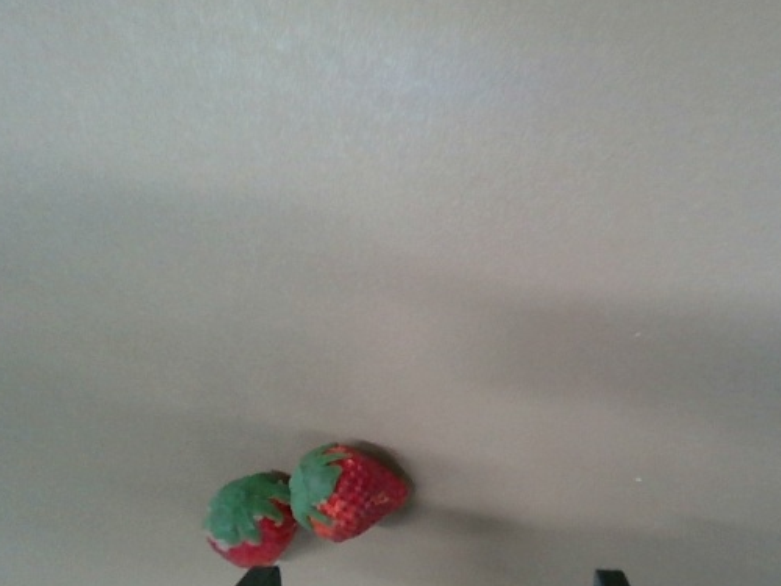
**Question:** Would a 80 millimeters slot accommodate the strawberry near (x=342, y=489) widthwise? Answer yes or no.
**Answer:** yes

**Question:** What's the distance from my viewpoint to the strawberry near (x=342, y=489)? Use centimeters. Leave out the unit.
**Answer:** 19.6

